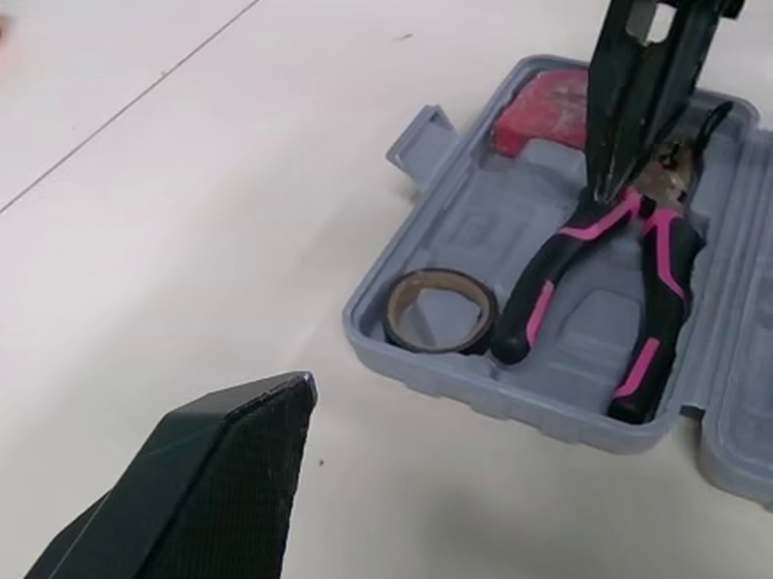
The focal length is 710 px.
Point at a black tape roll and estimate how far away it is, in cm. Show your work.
Location: (409, 285)
Edge pixels: (386, 309), (496, 312)
Apparent size = sqrt((496 - 386)^2 + (312 - 309)^2) = 110 px
Actual size ≈ 4.0 cm
Distance = focal length * actual size / apparent size = 710 * 4.0 / 110 = 25.8 cm
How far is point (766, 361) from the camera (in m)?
0.250
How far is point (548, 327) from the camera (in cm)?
26.0
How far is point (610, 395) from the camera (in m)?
0.243
